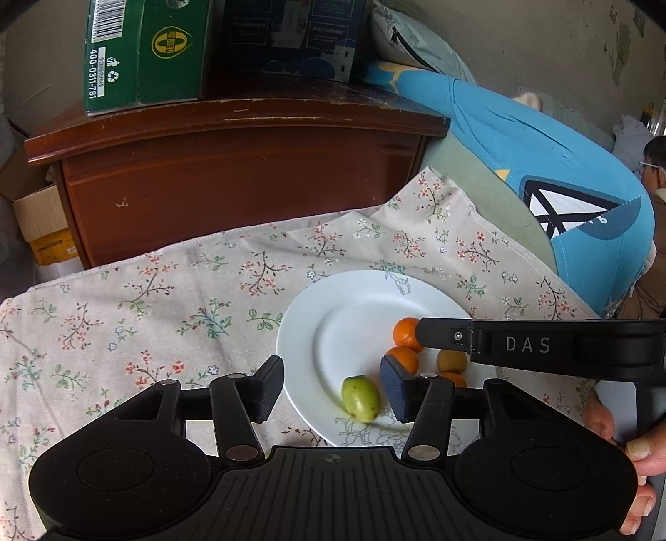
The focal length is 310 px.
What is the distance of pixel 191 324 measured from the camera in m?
0.26

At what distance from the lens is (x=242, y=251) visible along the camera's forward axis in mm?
323

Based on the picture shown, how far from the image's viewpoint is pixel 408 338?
26.2cm

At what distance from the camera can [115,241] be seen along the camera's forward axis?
28.0cm

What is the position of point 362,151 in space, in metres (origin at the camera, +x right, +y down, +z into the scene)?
(0.035, -0.167, 0.353)

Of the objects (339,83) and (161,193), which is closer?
(161,193)

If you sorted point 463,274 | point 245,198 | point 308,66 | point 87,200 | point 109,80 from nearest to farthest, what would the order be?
point 109,80, point 87,200, point 245,198, point 463,274, point 308,66

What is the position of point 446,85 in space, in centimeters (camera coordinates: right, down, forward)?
(15.5, -28.0, 34.4)

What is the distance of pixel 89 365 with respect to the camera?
204 mm

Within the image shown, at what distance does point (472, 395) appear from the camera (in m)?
0.09

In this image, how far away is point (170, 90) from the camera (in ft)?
0.66

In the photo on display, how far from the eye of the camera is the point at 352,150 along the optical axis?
0.35 meters

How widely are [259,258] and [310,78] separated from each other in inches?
12.95

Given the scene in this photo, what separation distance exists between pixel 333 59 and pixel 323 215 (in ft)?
0.94

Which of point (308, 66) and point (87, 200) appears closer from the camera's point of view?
point (87, 200)

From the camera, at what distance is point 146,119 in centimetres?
20.4

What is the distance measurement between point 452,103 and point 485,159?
3.75 inches

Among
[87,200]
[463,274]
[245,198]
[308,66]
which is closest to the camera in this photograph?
[87,200]

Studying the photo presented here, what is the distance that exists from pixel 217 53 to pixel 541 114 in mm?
498

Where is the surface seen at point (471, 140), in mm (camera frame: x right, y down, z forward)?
(172, -184, 331)

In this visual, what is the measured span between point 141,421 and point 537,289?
356mm

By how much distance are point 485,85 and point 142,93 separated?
3.106ft

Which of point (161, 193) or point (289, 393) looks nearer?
point (289, 393)
